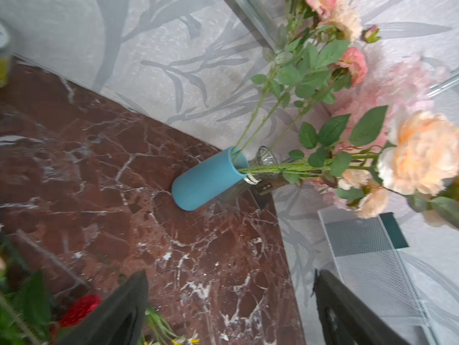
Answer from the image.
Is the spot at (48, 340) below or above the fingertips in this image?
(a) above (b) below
b
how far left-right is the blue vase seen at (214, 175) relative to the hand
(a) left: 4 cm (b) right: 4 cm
a
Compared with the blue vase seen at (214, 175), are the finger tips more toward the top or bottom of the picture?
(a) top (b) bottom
b
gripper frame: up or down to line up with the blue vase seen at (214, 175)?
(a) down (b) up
a
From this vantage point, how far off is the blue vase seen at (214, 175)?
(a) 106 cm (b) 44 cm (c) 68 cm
b
